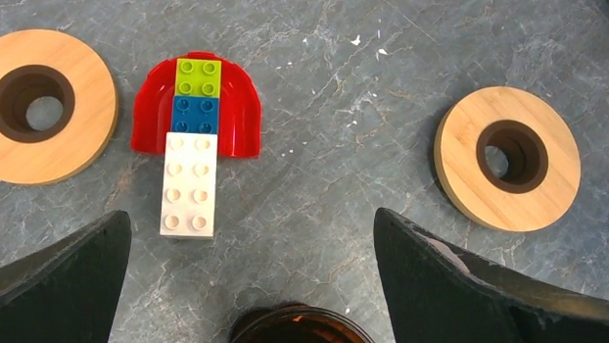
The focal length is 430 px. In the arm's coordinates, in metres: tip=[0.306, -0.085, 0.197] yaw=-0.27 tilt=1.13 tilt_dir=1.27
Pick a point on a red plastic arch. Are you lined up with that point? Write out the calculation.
Red plastic arch: pixel (238, 134)
Going straight down, the gripper lands at: (237, 248)
Offset right in the picture ≈ 0.001 m
Offset up in the picture ≈ 0.084 m
Picture right, in the arm's axes = (cos(yaw), sin(yaw)) = (cos(-0.27), sin(-0.27)) = (0.964, -0.267)
Picture up, in the arm's axes = (-sin(yaw), cos(yaw)) = (0.267, 0.964)
Move = offset right * picture right + offset up * picture up = 0.001 * (0.964, -0.267) + 0.084 * (0.267, 0.964) = (0.023, 0.081) m
Goal = tip + move = (0.306, -0.085) + (0.023, 0.081) = (0.329, -0.004) m
Distance to move = sqrt(0.023^2 + 0.081^2) = 0.084 m
Lined up (within 0.02 m)? 0.084 >= 0.02, so no
